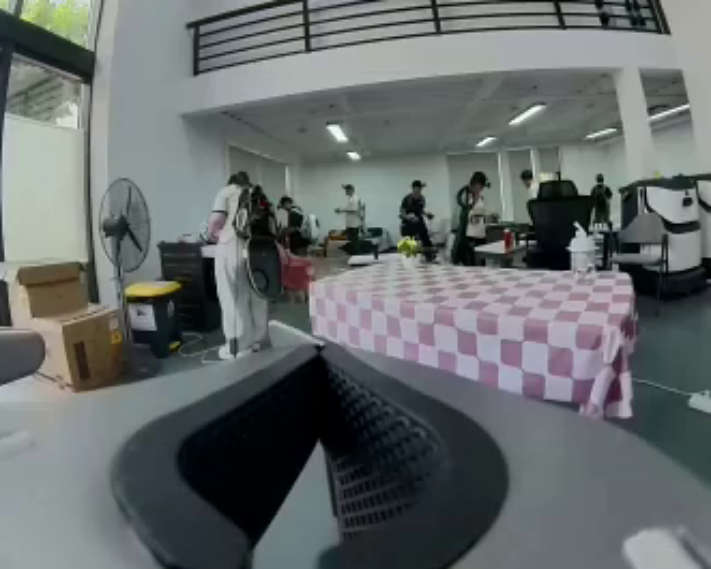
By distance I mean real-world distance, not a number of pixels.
Point (593, 144) and point (196, 7) sit about 7.4m from each other.
From the viewpoint of this photo, point (563, 63) is 2.6m away.
Of point (196, 7) and point (129, 65), the one nearer the lens is point (129, 65).
Measured in 3D, the distance from point (563, 63) to point (288, 7) is 3.3m.
The range from the camera to point (175, 342) is 2.4m.
The distance of point (175, 342) from point (606, 37) is about 5.3m.
The z-distance from the camera to point (593, 144) is 5.2m.
